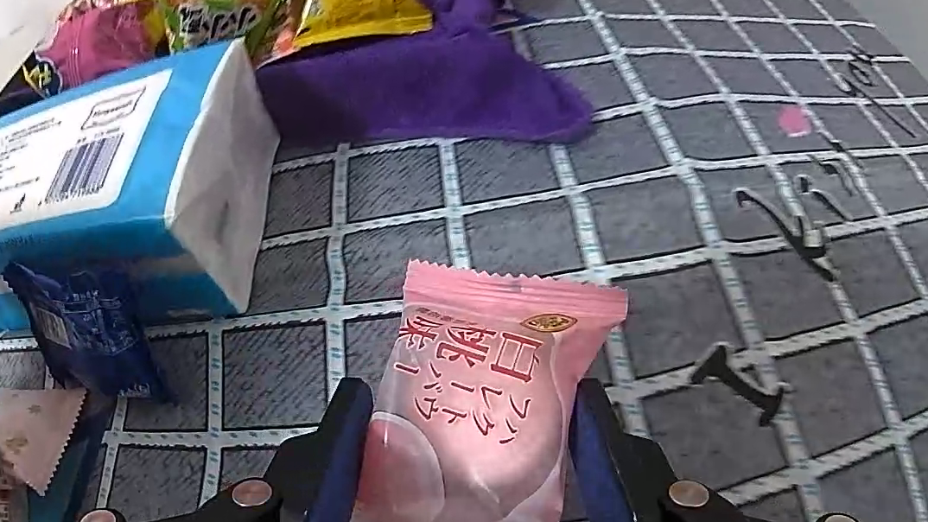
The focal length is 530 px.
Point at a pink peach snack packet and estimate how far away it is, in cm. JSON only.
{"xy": [486, 429], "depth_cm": 10.1}
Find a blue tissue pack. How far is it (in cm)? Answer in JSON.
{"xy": [115, 179], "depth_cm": 13.3}
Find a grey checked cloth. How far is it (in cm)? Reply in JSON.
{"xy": [763, 205], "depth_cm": 17.4}
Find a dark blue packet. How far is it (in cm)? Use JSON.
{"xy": [85, 330], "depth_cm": 13.3}
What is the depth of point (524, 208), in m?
0.184
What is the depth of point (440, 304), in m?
0.118
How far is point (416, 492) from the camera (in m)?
0.099
